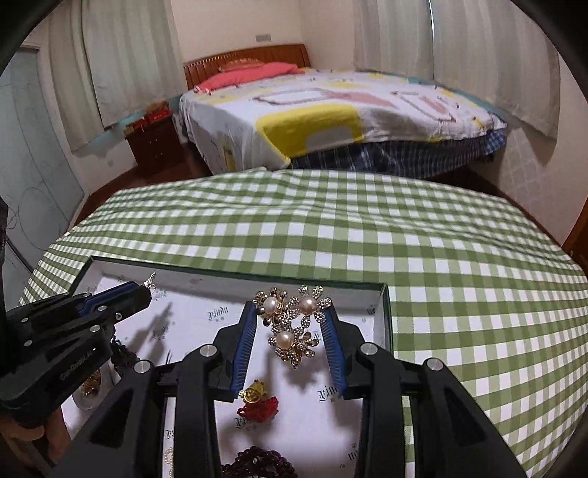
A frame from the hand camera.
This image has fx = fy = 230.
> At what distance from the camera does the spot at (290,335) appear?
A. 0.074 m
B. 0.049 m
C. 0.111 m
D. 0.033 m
C.
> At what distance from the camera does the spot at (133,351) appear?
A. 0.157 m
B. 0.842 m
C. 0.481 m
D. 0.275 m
A.
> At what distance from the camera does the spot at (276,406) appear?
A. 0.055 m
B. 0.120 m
B.
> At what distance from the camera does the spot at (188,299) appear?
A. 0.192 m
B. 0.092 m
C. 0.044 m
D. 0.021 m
A.
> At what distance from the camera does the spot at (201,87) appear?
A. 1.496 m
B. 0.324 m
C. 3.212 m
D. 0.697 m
A.
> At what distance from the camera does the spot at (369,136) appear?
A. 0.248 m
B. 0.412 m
B.
